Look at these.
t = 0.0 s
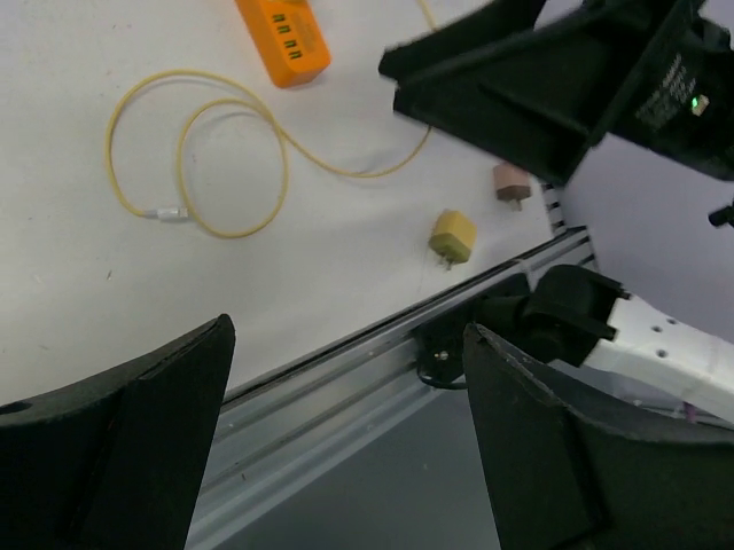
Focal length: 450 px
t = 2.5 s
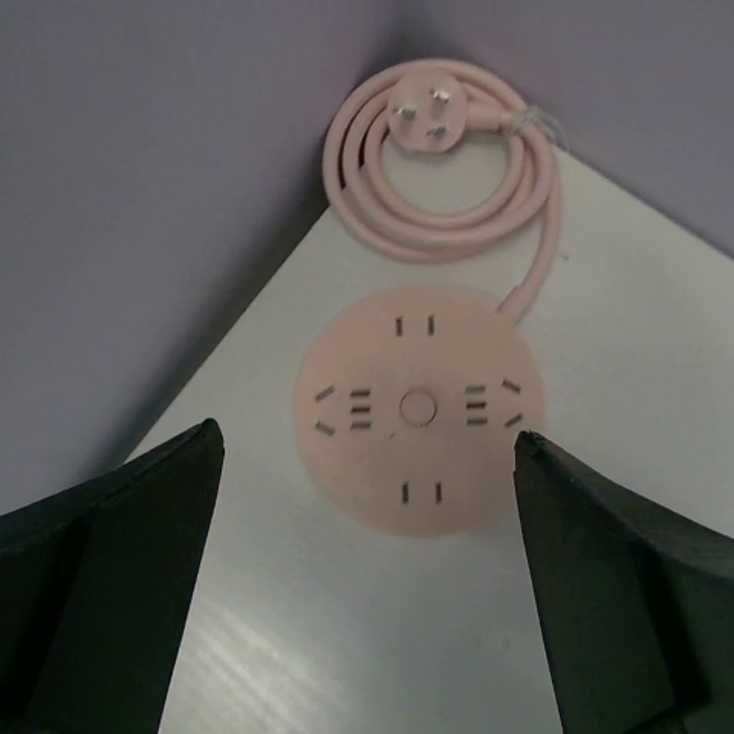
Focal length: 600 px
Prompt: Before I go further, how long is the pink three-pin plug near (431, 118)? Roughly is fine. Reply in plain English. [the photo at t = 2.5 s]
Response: That's around 0.05 m.

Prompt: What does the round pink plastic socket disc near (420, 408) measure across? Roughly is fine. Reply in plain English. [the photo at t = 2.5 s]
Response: About 0.10 m.

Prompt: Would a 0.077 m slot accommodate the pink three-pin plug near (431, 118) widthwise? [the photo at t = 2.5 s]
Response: yes

